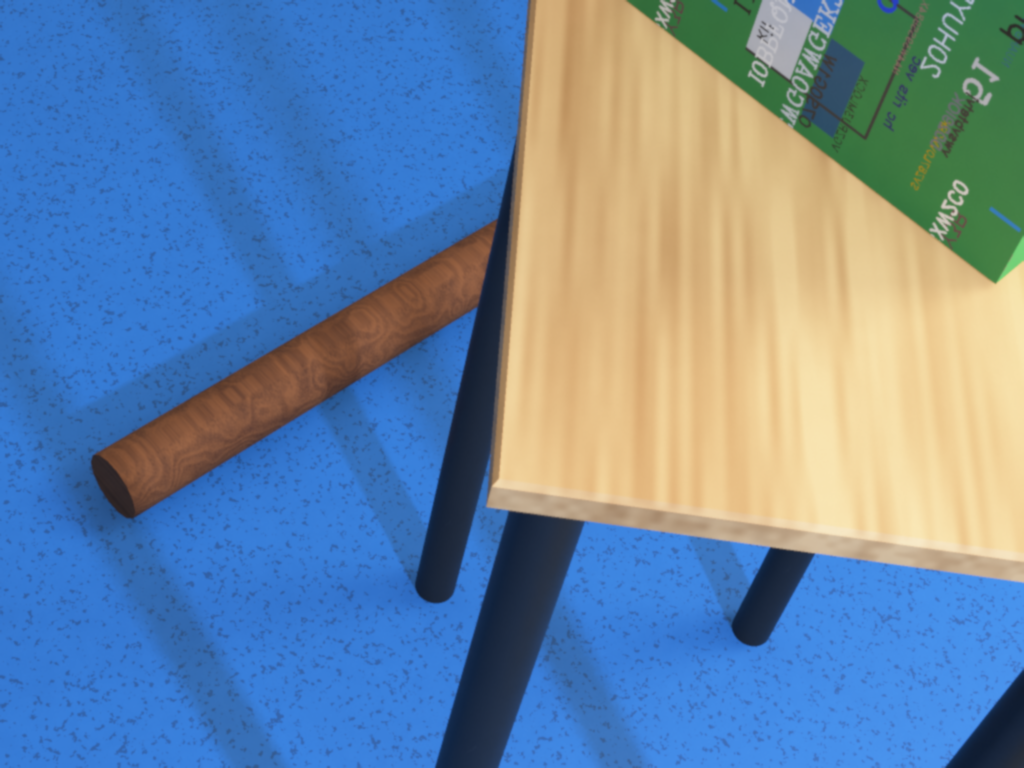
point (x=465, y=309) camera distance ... 67.1 cm
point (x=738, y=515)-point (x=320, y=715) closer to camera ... point (x=738, y=515)
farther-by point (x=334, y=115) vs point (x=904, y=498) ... 44.1 cm
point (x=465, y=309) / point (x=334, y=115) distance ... 12.1 cm
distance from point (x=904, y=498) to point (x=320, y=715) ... 31.6 cm
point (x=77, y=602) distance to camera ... 58.7 cm
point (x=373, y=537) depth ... 62.0 cm
